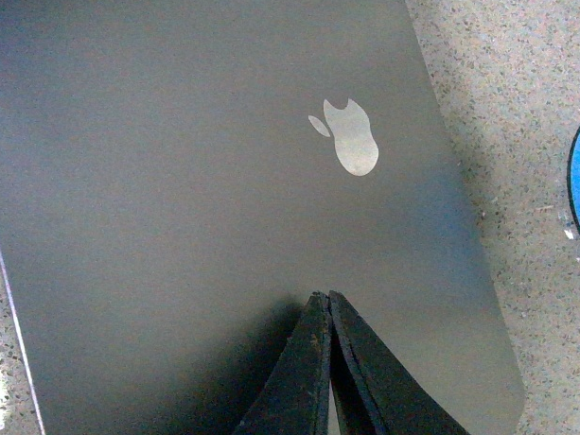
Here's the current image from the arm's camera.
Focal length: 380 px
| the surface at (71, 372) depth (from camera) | 6.8 centimetres |
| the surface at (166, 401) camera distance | 7.7 centimetres |
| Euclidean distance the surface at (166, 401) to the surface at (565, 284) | 25.9 centimetres |
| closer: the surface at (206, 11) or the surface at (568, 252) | the surface at (206, 11) |
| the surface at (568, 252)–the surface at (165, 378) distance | 26.5 centimetres |
